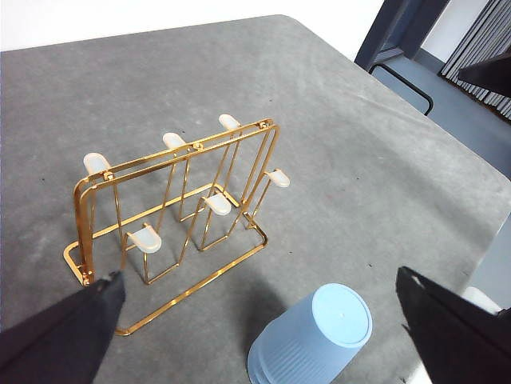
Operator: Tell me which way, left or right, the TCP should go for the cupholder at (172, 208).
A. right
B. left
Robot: B
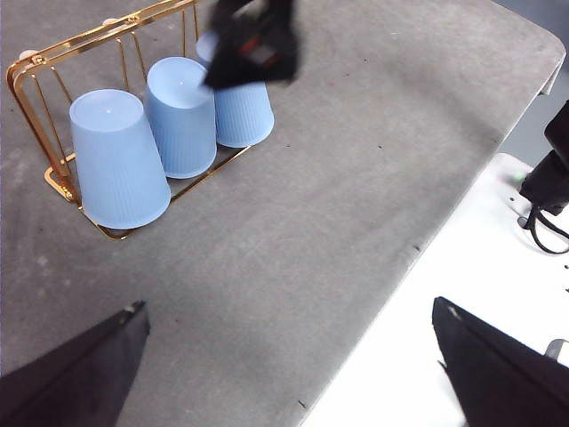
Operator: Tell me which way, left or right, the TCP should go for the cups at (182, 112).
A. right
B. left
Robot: B
